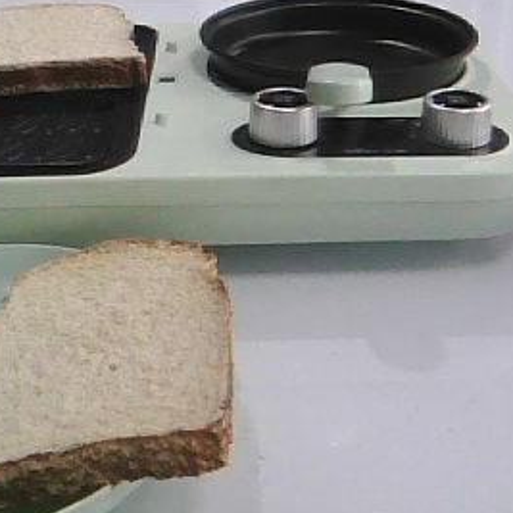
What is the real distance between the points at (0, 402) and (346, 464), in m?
0.13
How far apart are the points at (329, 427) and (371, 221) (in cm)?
10.7
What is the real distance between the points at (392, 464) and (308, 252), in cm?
15.7
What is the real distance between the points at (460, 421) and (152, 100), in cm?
24.5
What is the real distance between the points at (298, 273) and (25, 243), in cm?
13.2
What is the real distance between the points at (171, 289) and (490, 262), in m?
0.18
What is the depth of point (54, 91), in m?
0.53
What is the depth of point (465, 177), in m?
0.43
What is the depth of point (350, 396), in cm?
37.7
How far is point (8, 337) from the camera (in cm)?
37.2
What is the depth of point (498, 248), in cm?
48.7
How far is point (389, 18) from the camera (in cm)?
62.6
